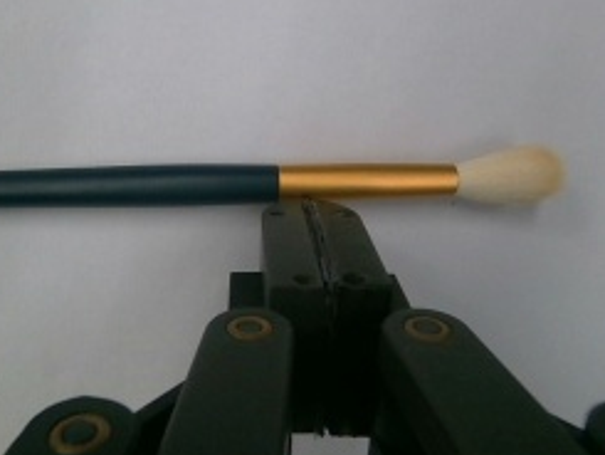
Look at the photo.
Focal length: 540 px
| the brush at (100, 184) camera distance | 0.103 meters |
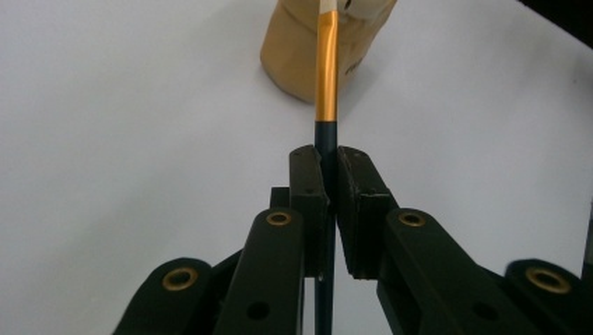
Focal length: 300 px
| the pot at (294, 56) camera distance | 0.193 meters |
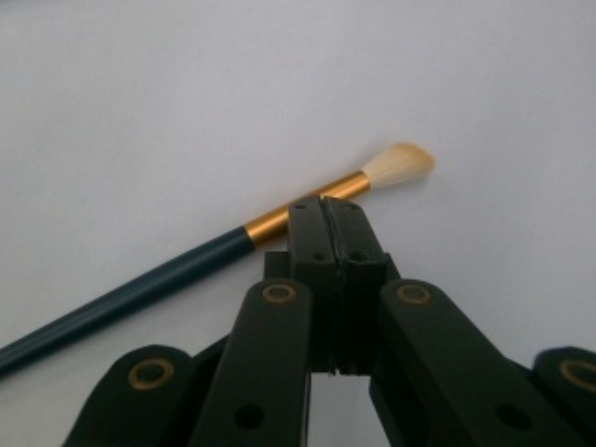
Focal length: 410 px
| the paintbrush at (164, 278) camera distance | 0.102 meters |
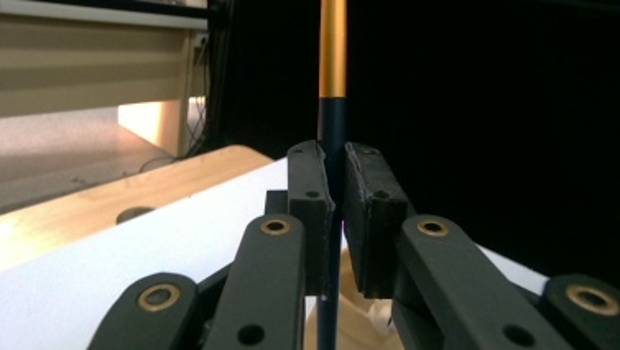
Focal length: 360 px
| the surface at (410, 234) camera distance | 0.072 meters |
